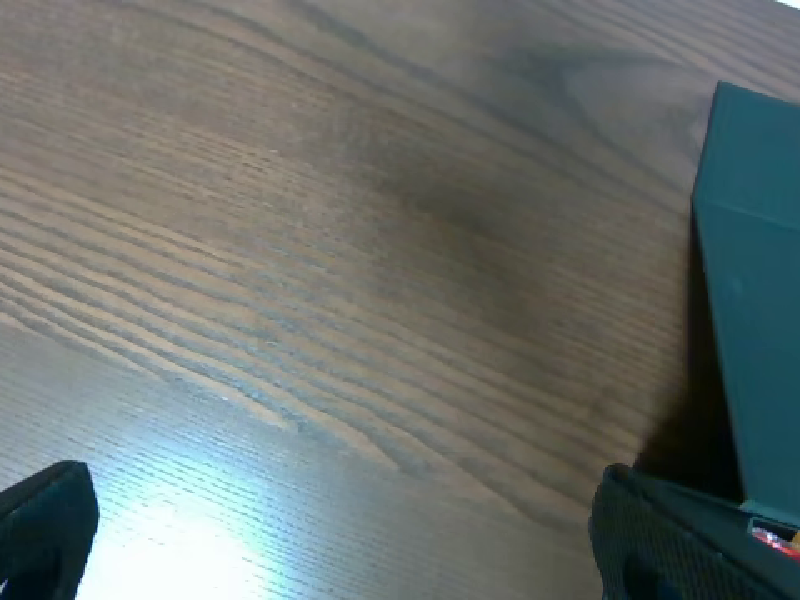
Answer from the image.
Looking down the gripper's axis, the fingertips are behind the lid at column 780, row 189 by 25.2 cm.
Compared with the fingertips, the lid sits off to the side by 26.8 cm to the right.
